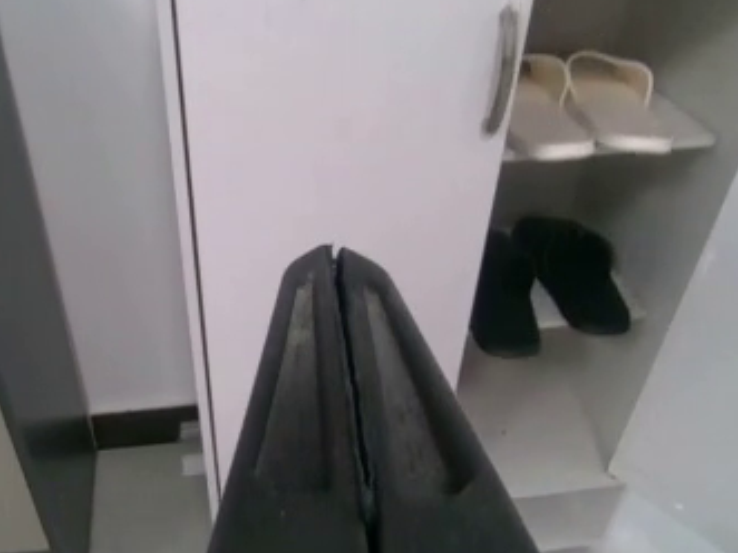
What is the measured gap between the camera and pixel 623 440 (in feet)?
2.854

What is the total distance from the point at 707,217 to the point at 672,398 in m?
0.198

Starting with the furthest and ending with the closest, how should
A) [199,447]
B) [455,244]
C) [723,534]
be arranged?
[199,447]
[723,534]
[455,244]

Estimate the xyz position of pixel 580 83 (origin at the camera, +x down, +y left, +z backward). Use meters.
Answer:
(-0.179, -0.194, -0.730)

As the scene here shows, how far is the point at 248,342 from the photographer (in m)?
0.619

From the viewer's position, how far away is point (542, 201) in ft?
3.133

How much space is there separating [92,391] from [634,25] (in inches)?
31.18

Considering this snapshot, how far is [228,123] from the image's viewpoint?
0.499 meters

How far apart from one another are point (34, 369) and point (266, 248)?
1.008 feet

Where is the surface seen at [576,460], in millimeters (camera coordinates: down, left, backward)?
(224, -247, -928)

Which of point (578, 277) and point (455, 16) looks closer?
point (455, 16)

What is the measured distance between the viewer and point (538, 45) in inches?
32.97

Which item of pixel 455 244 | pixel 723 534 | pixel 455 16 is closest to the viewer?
pixel 455 16

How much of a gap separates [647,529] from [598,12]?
660 millimetres

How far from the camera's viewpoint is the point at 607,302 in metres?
0.817

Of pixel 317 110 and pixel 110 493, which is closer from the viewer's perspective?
pixel 317 110

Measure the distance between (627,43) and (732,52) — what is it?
0.173 metres

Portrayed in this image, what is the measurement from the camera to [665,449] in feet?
2.724

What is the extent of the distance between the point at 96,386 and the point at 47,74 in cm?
44.2

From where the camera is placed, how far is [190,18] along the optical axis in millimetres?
450

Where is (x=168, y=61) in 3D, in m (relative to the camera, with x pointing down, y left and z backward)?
(-0.135, 0.127, -0.458)

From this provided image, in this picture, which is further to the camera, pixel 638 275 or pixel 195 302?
pixel 638 275

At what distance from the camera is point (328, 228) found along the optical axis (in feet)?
1.888
